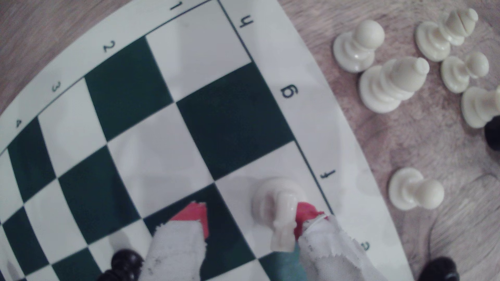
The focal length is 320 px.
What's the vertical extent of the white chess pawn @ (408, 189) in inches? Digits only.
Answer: 1.1
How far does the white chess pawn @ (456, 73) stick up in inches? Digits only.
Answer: 1.2
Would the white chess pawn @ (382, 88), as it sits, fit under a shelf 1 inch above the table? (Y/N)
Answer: N
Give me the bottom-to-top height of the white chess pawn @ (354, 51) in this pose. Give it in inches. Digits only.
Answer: 1.2
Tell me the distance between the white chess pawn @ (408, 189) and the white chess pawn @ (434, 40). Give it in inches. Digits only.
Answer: 2.8
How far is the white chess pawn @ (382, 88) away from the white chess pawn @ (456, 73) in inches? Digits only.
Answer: 1.8
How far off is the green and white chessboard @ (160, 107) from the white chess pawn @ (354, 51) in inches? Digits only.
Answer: 3.3
